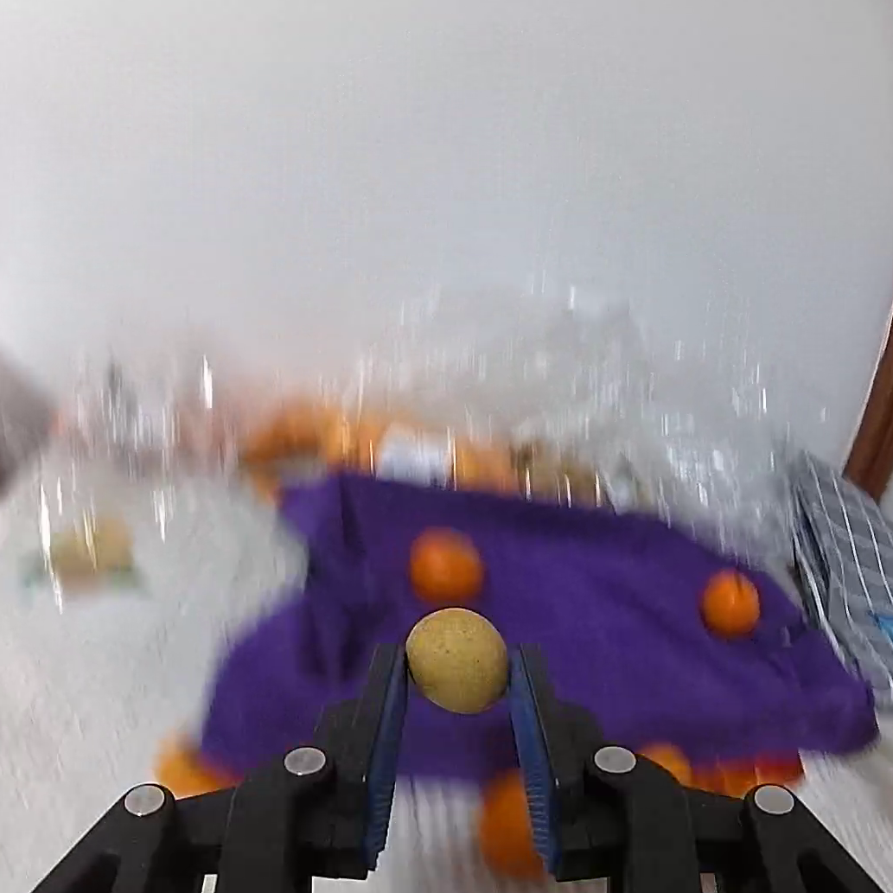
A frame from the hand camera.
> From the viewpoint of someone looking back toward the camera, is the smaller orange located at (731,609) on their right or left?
left
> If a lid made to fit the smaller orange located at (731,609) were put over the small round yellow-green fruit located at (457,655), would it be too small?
no
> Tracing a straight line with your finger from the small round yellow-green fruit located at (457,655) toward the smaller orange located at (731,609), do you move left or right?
right
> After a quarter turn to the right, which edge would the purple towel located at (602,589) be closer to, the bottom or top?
bottom
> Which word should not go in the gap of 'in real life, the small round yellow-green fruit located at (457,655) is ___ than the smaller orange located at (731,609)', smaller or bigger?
bigger
